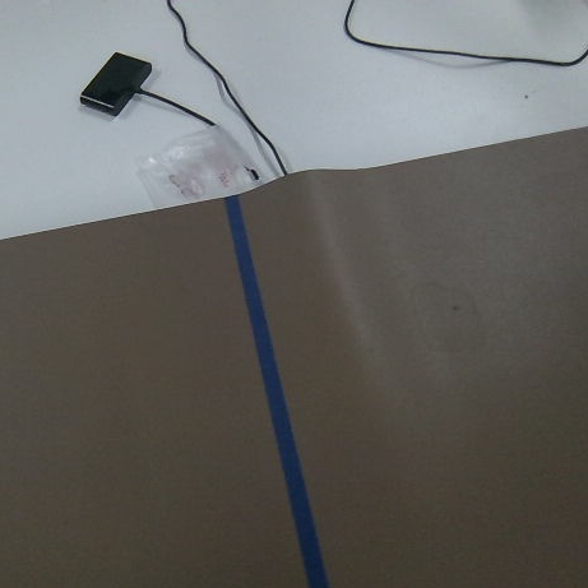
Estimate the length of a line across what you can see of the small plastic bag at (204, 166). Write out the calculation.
Actual span ~ 9.8 cm
Endpoints: (147, 188), (244, 152)
Span in pixels = sqrt((244 - 147)**2 + (188 - 152)**2) = 103 px
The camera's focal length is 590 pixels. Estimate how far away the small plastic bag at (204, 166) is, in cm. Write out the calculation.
Depth = focal length * actual span / span in pixels = 590 * 9.8 / 103 = 56.1 cm
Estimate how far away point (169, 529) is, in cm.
32.8
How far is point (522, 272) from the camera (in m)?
0.369
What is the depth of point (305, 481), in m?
0.330
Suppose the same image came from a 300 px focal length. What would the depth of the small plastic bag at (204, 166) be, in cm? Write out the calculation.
Depth = focal length * actual span / span in pixels = 300 * 9.8 / 103 = 28.5 cm
